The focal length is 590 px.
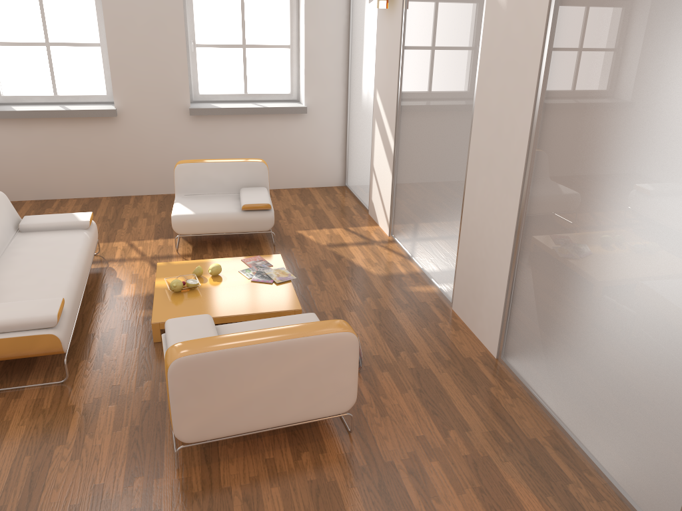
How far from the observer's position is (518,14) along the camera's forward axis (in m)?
3.29

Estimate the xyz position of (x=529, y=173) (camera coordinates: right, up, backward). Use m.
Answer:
(1.06, 0.46, -3.33)

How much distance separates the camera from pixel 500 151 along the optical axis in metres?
3.59

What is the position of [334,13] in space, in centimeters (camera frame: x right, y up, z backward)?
(-8, 272, -664)

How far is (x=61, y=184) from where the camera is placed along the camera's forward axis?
21.8ft

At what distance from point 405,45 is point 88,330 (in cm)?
341

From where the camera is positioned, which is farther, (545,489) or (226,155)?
(226,155)

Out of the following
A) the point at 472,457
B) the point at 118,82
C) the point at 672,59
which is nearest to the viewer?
the point at 672,59

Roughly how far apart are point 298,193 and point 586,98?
15.1ft

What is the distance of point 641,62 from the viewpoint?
96.7 inches

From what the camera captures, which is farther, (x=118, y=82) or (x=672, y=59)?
(x=118, y=82)

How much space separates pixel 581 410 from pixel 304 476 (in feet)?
4.73

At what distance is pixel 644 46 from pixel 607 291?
108 centimetres

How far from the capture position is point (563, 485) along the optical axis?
111 inches

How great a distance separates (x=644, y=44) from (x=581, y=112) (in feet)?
1.53

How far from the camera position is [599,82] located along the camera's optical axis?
272 cm

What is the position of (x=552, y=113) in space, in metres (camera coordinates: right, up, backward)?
(1.10, 0.74, -3.08)

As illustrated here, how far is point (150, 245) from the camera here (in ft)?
18.0

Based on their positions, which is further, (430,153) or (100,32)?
(100,32)

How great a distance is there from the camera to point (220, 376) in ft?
8.85

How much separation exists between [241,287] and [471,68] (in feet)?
7.32

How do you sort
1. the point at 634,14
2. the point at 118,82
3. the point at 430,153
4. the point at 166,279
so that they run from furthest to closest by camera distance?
1. the point at 118,82
2. the point at 430,153
3. the point at 166,279
4. the point at 634,14

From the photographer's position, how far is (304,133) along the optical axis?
707 cm
